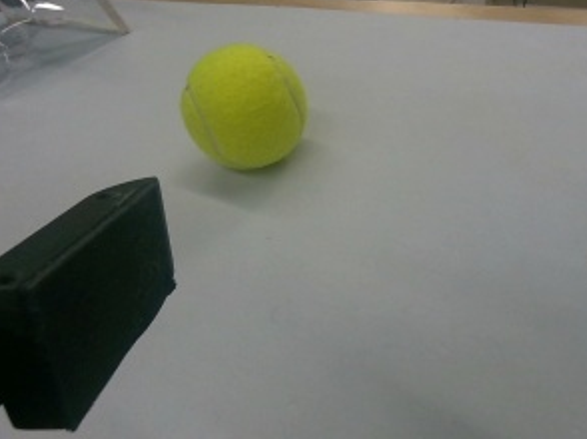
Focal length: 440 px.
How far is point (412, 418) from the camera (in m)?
0.138
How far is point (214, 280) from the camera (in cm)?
19.1
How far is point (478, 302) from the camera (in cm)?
16.8
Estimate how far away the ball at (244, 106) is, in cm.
21.7
